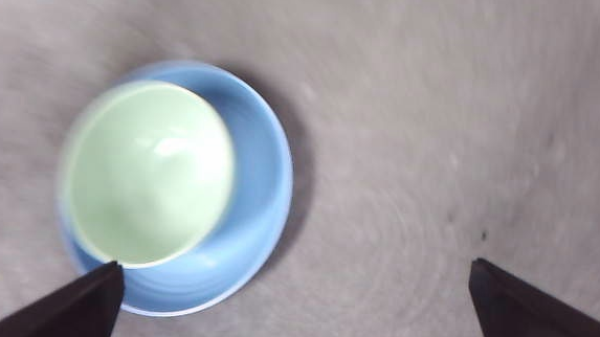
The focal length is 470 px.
How far left or right should I steer the arm to line up with the blue plate located at (x=262, y=196)? A rough figure will do. Reply in plain English.
Taken left-right from the claw, the blue plate located at (x=262, y=196) is located 27mm to the left.
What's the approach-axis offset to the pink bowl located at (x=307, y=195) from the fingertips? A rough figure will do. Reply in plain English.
I don't see any pink bowl in this image.
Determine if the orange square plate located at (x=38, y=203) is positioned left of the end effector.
This photo doesn't show any orange square plate.
Advance the TCP 600mm along its approach direction: would it remain short of the green bowl located at (x=149, y=175)?
No.
